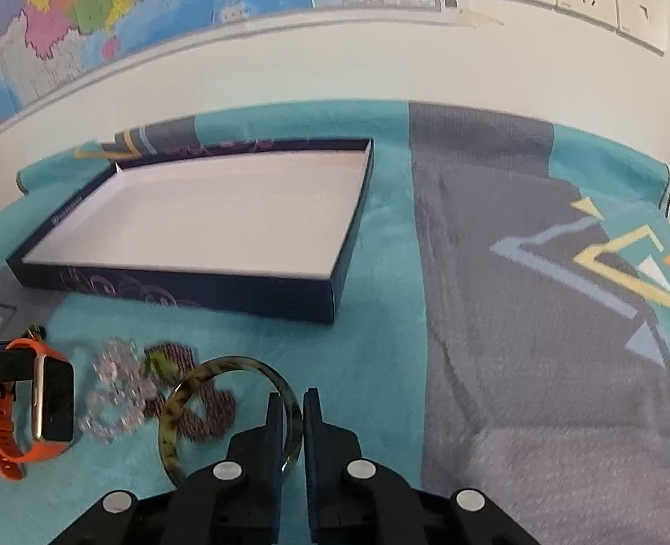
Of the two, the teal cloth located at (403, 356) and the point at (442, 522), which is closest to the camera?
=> Going with the point at (442, 522).
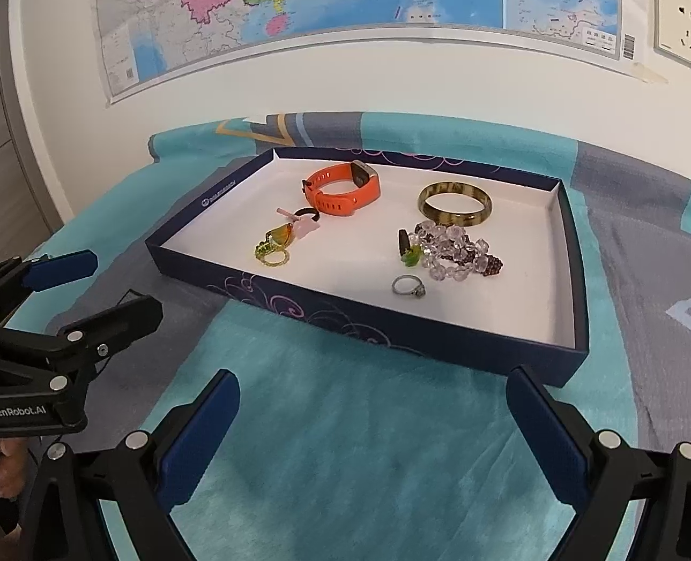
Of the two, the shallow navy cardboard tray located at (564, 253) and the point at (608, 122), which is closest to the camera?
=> Going with the shallow navy cardboard tray located at (564, 253).
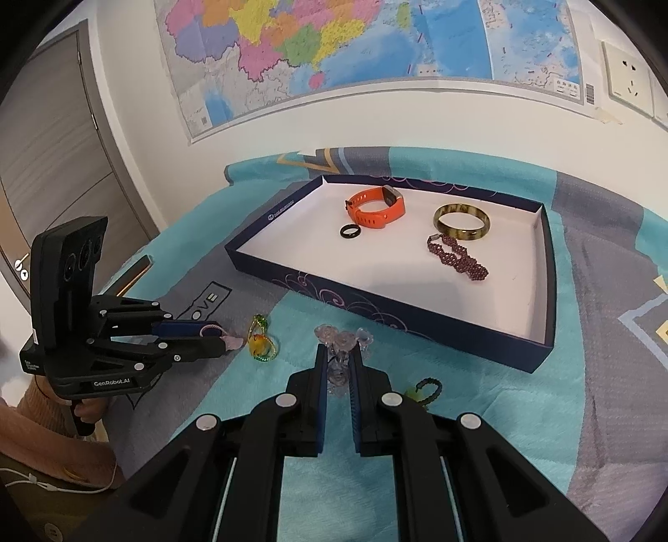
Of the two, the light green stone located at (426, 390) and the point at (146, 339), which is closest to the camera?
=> Going with the light green stone located at (426, 390).
